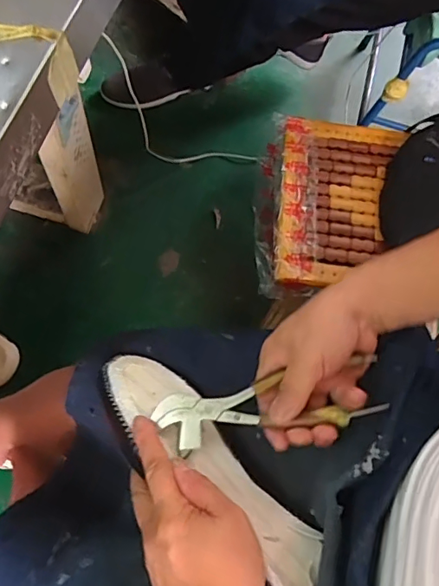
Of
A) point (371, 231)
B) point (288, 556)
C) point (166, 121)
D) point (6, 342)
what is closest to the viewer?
point (288, 556)

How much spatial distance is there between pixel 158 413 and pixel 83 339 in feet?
1.914

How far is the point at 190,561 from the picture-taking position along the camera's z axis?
367 millimetres

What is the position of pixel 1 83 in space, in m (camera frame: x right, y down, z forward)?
(-0.171, -0.164, 0.357)

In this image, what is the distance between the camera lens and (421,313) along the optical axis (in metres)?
0.420

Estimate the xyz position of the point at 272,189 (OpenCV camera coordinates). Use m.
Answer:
(0.074, -0.153, 0.706)

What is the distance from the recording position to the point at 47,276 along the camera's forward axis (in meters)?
0.981

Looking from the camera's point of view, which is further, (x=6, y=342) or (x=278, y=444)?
(x=6, y=342)

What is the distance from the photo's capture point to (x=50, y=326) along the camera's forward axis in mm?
964

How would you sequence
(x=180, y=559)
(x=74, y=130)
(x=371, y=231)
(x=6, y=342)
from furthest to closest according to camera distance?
(x=6, y=342) → (x=74, y=130) → (x=371, y=231) → (x=180, y=559)

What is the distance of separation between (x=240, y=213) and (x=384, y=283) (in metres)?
0.691

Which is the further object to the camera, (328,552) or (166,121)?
(166,121)

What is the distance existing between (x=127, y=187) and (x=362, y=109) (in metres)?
0.562

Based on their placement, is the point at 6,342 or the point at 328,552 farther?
the point at 6,342

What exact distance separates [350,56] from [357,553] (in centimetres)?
118.0

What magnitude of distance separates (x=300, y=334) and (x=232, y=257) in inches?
25.16

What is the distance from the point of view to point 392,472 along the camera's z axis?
394 millimetres

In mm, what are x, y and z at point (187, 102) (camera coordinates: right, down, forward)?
(-76, -446, 1099)

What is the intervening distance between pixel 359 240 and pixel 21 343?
0.668 metres

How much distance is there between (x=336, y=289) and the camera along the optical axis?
42.5 centimetres

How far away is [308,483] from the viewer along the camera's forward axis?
1.498 feet

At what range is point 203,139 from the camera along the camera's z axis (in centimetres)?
110.3

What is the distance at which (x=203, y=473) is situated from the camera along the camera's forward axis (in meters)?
0.427
